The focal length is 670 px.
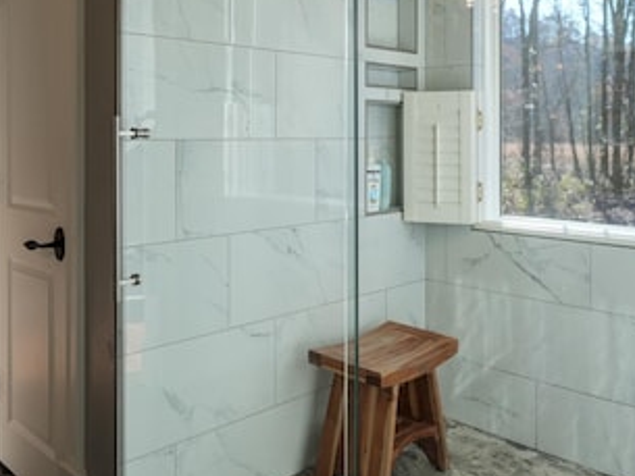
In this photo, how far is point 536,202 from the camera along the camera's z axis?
1.78m

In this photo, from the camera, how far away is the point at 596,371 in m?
1.78

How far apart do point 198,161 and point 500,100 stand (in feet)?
3.06

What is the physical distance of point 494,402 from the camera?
1.83m

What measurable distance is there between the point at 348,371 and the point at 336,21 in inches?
38.9

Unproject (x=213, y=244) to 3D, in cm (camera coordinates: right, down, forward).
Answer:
(-33, 1, 217)

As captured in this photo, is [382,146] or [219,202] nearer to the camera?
[382,146]

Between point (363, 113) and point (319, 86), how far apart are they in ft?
0.79

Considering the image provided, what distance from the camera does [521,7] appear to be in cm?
174

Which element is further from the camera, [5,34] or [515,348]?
[5,34]

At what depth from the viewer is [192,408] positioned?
7.21 feet

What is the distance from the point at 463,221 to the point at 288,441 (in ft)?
2.89

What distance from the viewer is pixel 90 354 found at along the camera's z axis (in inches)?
84.0

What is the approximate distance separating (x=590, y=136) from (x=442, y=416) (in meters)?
0.83

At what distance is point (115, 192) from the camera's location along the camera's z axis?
77.2 inches

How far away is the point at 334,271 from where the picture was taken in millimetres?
2072

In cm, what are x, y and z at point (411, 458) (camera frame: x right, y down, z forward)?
(24, 56, 185)

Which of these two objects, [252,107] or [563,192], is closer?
[563,192]

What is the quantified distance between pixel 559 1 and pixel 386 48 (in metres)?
0.47

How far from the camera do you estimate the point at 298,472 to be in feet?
7.00

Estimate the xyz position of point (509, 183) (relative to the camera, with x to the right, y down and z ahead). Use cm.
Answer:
(51, -15, 179)
